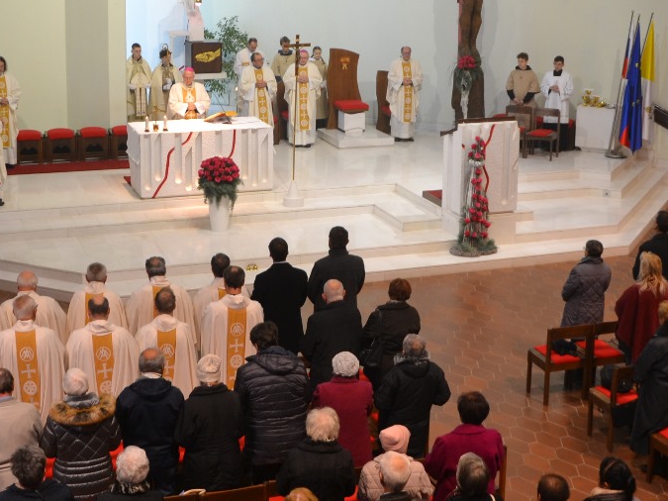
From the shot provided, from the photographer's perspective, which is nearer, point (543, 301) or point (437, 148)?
point (543, 301)

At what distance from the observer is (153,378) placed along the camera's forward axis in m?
6.40

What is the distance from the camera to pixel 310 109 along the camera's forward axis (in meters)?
16.7

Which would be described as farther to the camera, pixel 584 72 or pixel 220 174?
pixel 584 72

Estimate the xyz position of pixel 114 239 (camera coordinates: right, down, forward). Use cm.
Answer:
(-231, -13, 1269)

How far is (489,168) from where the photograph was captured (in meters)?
13.0

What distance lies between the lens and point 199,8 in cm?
1622

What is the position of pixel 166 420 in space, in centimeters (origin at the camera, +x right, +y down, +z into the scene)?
(-88, 89, 642)

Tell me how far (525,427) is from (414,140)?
912 cm

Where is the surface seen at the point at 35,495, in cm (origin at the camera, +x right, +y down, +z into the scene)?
(-130, 106, 535)

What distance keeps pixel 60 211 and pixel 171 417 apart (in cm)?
724

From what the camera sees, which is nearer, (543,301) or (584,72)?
(543,301)

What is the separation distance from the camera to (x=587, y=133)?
54.6 ft

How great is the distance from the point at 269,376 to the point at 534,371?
3.75 meters

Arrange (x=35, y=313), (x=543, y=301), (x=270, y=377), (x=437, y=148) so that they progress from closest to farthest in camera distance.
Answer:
(x=270, y=377) → (x=35, y=313) → (x=543, y=301) → (x=437, y=148)

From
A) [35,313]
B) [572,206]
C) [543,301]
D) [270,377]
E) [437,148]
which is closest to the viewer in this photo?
[270,377]

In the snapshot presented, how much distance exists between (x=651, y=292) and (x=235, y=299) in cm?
285

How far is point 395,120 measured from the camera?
17.1 m

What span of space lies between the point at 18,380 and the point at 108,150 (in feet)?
25.8

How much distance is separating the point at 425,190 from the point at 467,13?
4091 mm

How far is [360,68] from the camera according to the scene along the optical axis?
18.3 meters

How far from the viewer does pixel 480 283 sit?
12053 mm

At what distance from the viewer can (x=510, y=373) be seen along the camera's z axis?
9.67m
